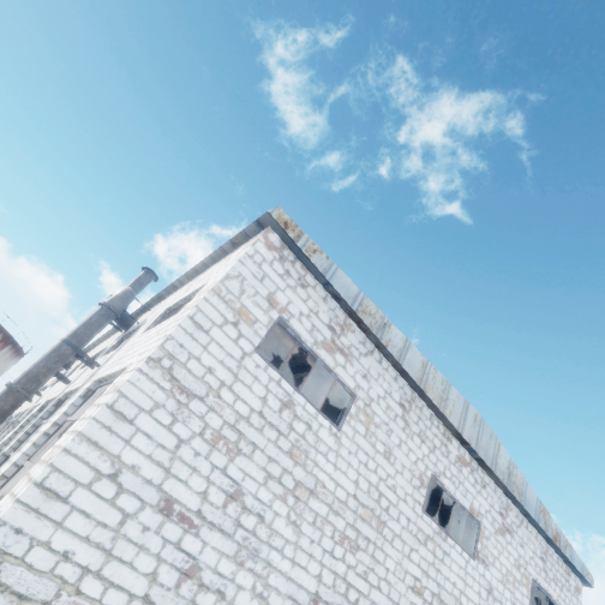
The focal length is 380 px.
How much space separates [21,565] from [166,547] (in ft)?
6.11

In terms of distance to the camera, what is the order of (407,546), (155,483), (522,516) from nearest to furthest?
1. (155,483)
2. (407,546)
3. (522,516)

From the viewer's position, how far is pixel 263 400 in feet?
25.8

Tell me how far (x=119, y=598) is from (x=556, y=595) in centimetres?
1530

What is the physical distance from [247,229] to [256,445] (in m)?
5.02

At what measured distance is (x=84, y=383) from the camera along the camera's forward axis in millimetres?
10857

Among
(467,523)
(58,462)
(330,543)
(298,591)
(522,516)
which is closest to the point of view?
(58,462)

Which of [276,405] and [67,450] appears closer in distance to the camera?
[67,450]

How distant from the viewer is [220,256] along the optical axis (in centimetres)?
1085

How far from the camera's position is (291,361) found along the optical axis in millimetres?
13820

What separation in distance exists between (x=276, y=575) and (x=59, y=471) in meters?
4.28

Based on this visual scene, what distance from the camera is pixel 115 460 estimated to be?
6.04 metres

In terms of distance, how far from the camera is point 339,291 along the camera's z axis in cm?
956

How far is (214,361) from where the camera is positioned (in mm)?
7418

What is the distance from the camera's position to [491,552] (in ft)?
37.2

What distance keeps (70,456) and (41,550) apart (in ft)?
3.83

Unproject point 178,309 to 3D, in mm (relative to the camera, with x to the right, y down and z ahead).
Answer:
(-3312, 227, 10549)

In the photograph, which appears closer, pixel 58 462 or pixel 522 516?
pixel 58 462

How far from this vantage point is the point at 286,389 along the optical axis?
825cm

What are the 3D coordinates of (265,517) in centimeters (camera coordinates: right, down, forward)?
(-68, 412, 726)

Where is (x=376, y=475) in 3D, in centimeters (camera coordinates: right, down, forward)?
(182, 428, 922)

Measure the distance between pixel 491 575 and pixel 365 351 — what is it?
318 inches

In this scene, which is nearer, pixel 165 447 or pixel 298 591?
pixel 165 447
